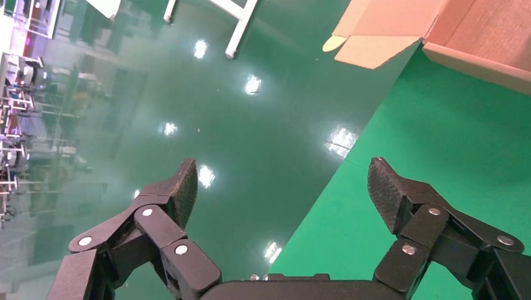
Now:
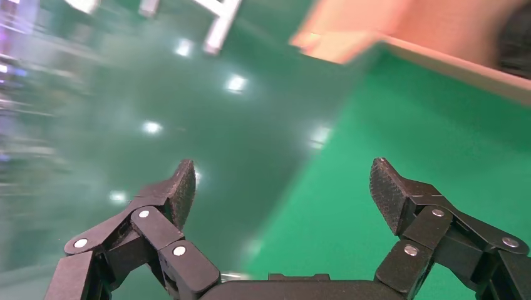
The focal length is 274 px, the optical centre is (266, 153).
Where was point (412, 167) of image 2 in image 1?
[503, 182]
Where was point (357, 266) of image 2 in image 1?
[438, 282]
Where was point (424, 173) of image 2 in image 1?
[517, 188]
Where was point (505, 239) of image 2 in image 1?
on the gripper
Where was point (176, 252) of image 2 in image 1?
on the gripper
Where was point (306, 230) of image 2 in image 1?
[379, 242]
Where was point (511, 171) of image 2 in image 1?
out of view
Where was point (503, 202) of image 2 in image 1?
out of view
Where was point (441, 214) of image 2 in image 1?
on the gripper
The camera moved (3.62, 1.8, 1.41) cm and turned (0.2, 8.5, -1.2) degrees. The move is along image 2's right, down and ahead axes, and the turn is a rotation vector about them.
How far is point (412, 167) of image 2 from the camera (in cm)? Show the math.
In image 1: (503, 182)
Lens distortion: small
Corrected for the turn = (503, 182) rotated by (-0.2, -8.5, 1.2) degrees = (439, 184)
Disparity in x = 439 − 412 = 27 px
Pixels from centre = 439 − 266 = 173 px
Depth = (focal length × move right − pixels from centre × move ahead) ÷ disparity = (274 × 3.62 − 173 × 1.41) ÷ 27 = (991.88 − 243.93) ÷ 27 = 747.95 ÷ 27 = 27.7 cm
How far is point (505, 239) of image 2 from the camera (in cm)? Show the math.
In image 1: it moves with the camera, so can't triangulate
Depth by eye ≈ 9.3 cm
